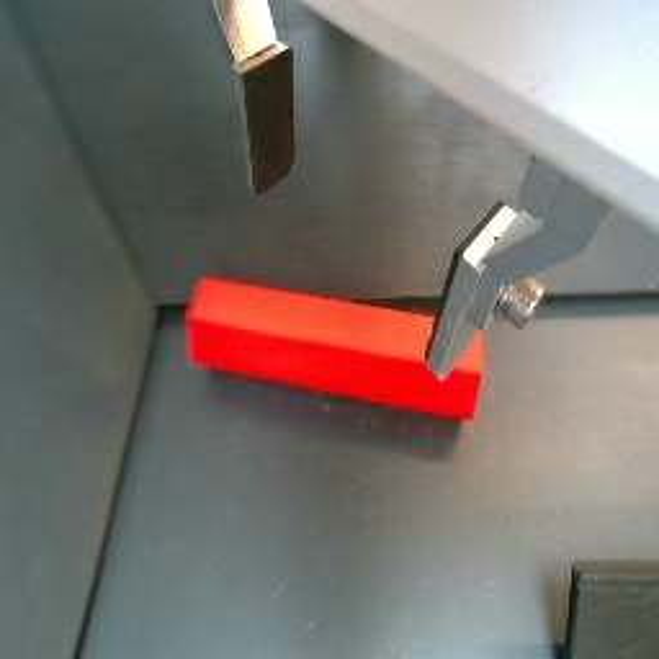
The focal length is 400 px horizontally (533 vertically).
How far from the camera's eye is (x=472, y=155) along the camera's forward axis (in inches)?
9.06

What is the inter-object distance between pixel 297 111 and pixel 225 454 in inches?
5.88

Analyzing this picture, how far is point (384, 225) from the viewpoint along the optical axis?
236 mm

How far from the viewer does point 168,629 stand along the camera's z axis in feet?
0.58

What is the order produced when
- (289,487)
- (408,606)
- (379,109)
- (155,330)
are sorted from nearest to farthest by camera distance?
(408,606)
(289,487)
(379,109)
(155,330)

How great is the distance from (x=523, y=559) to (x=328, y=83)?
210 mm

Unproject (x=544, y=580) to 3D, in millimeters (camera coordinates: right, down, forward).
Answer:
(101, 84, 180)

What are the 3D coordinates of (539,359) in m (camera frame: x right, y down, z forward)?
(0.126, 0.012, 0.231)

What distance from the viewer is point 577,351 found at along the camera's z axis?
232mm

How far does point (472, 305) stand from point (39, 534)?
0.19m

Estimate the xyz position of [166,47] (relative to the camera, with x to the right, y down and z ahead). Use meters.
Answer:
(-0.089, -0.122, 0.229)

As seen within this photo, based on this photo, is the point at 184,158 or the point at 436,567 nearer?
the point at 436,567

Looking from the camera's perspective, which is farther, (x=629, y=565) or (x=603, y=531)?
(x=603, y=531)

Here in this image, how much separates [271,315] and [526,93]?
0.517ft

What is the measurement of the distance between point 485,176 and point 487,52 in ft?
0.59

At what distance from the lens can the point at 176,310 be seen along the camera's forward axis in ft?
0.84

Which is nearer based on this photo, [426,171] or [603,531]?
[603,531]

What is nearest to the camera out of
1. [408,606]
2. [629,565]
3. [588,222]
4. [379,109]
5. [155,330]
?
[588,222]

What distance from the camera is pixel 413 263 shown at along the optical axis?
0.782ft

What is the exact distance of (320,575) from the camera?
0.19m

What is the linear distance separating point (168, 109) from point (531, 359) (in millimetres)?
237

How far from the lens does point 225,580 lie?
0.19 metres

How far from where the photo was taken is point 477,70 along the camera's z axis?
0.221 ft
